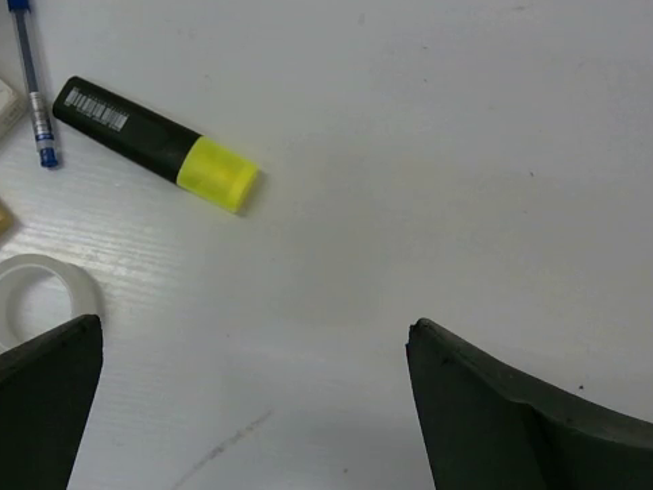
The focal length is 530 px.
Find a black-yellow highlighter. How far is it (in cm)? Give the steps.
Pixel: (167, 149)
Edges: (60, 95), (249, 190)
Apparent size = sqrt((249 - 60)**2 + (190 - 95)**2) = 212 px
Physical size ~ 10.5 cm
Depth = focal length * physical size / apparent size = 530 * 10.5 / 212 = 26.2 cm
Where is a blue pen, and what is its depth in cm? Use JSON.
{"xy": [20, 14], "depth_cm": 27.0}
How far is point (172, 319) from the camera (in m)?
0.26
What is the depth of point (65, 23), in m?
0.28
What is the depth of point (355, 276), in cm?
26.6
